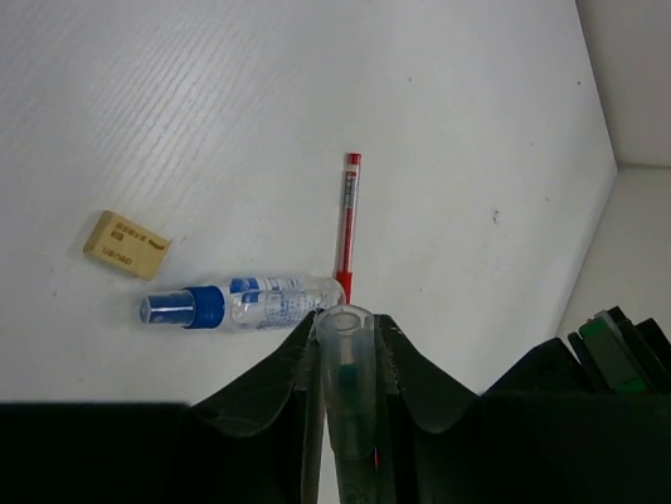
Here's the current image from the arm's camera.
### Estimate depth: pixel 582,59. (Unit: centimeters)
61.9 cm

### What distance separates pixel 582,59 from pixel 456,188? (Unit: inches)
12.7 in

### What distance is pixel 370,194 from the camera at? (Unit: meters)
0.367 m

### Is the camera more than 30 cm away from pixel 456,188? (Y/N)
Y

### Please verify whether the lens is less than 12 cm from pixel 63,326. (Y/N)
N

